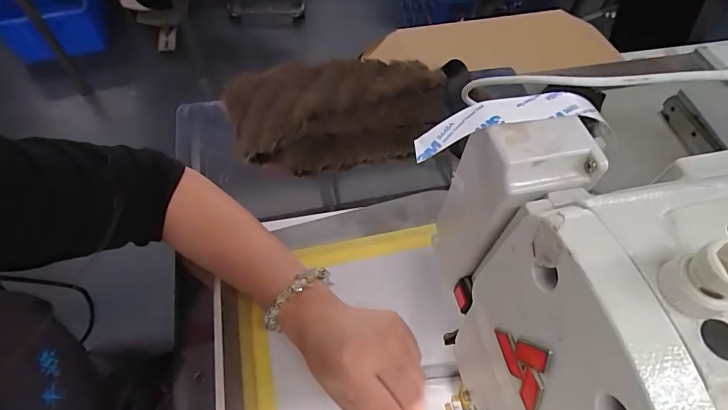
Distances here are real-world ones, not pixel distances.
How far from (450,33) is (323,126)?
36.4cm

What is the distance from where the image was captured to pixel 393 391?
25.8cm

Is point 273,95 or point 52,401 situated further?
point 273,95

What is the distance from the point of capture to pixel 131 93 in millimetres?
1777

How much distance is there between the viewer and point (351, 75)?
0.50 m

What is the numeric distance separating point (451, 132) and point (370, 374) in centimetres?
15.8

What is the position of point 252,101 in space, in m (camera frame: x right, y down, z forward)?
(-0.125, -0.116, 0.462)

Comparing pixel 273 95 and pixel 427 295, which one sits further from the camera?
pixel 273 95

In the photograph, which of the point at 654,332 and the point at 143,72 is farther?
the point at 143,72

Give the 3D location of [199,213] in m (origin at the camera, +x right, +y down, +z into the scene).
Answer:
(-0.142, 0.007, 0.356)

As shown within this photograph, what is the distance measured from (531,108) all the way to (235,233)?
0.26 meters

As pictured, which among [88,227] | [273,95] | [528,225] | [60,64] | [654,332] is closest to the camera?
[654,332]

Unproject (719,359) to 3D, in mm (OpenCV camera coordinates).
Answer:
(106, 46, 123)

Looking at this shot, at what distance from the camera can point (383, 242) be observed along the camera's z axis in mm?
426

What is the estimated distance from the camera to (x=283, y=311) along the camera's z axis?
324 mm

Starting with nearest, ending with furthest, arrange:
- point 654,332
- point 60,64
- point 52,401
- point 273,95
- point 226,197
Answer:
point 654,332, point 52,401, point 226,197, point 273,95, point 60,64

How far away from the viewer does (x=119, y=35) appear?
1780 mm

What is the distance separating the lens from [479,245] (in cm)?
22.8

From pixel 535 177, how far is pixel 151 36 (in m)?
2.09

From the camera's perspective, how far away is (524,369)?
173mm

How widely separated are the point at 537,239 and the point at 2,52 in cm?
212.5

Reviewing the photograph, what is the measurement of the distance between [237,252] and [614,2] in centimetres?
158.1

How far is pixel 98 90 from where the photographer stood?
1.73m
